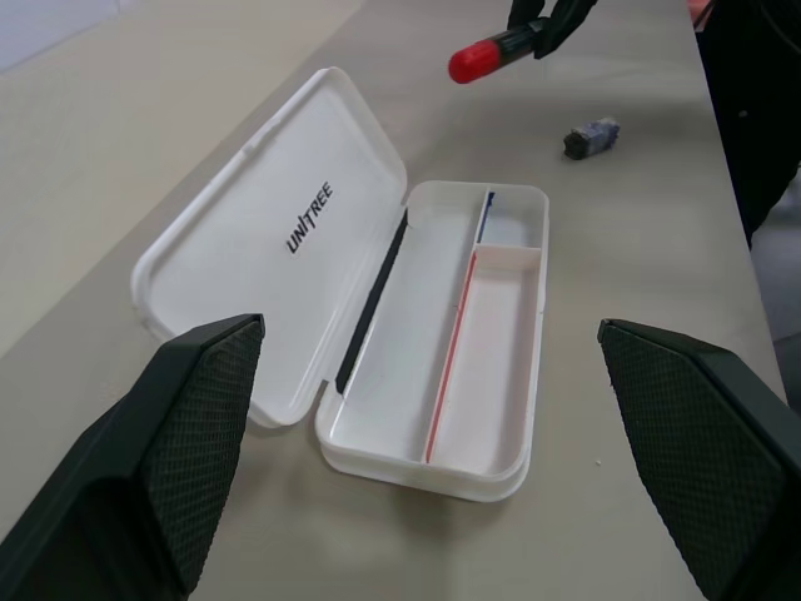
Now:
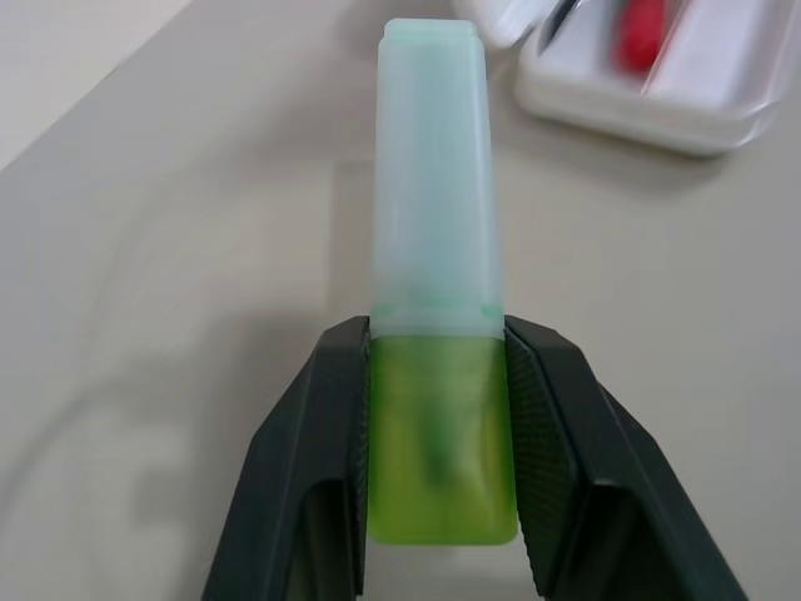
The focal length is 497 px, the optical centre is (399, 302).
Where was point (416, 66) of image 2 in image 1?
hidden
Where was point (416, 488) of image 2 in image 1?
out of view
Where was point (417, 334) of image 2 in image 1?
out of view
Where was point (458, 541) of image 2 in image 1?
out of view
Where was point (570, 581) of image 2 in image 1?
on the gripper
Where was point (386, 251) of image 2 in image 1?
out of view
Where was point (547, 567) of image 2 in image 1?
on the gripper
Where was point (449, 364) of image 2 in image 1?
out of view
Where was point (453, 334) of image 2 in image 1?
out of view
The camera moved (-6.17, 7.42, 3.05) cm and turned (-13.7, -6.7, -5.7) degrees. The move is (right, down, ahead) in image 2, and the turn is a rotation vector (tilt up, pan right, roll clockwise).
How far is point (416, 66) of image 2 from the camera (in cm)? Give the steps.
In image 1: hidden, so can't triangulate
Depth by eye ≈ 12.0 cm
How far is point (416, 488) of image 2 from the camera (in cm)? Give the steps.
In image 1: out of view, so can't triangulate
Depth by eye ≈ 8.1 cm
